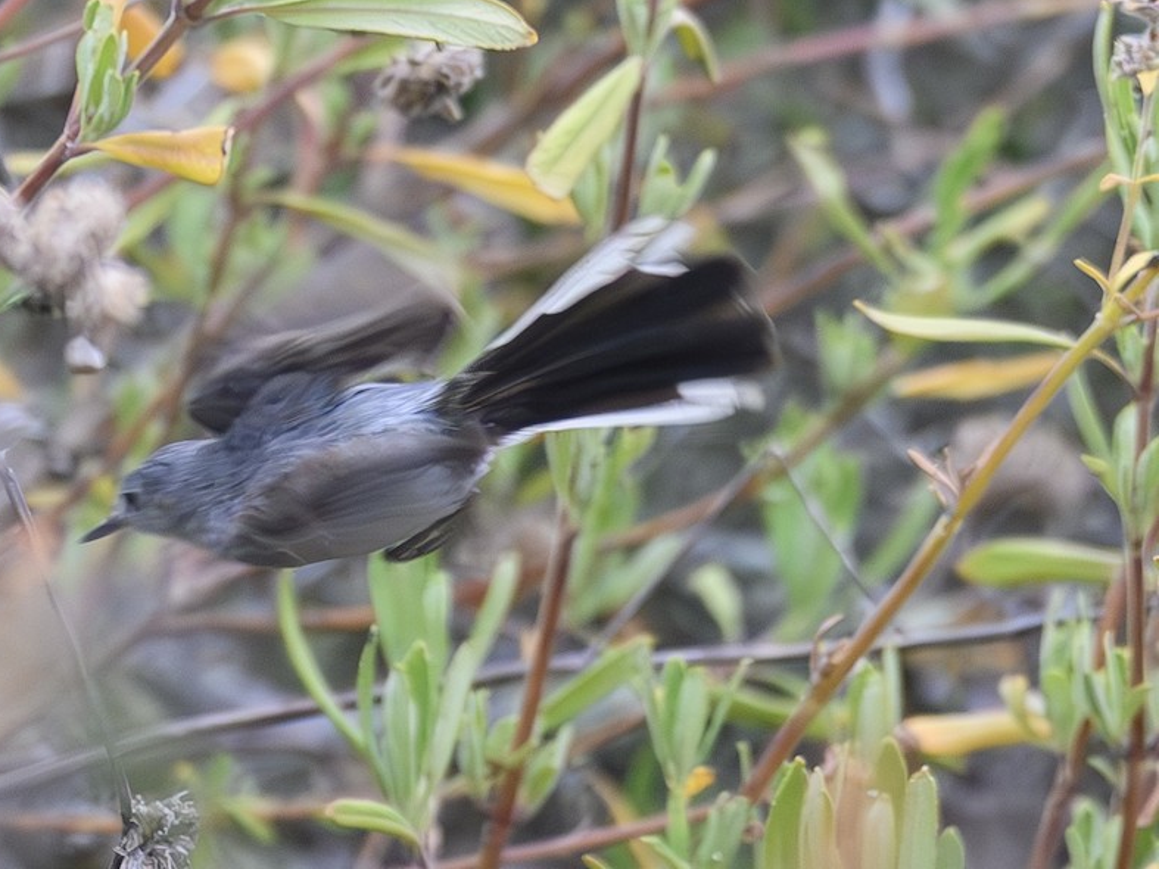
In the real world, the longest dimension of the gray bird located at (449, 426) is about 11 cm.
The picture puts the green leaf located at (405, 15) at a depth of 37 cm.
